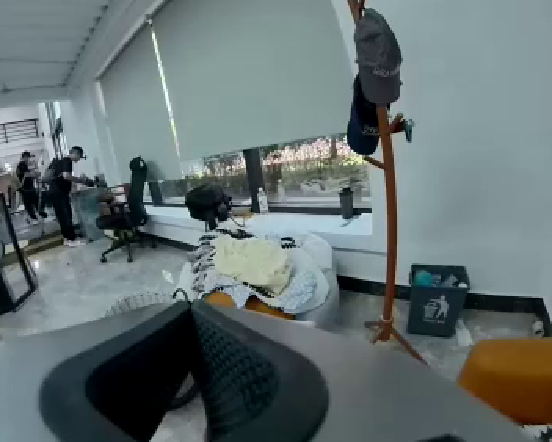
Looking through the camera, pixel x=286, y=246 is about 48.0 in away.
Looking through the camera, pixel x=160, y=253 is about 93.0 in away.
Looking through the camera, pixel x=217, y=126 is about 72.5 in away.
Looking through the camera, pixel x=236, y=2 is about 52.0 in away.
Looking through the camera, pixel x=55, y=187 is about 91.7 in away.
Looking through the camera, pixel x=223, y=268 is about 46.1 in away.
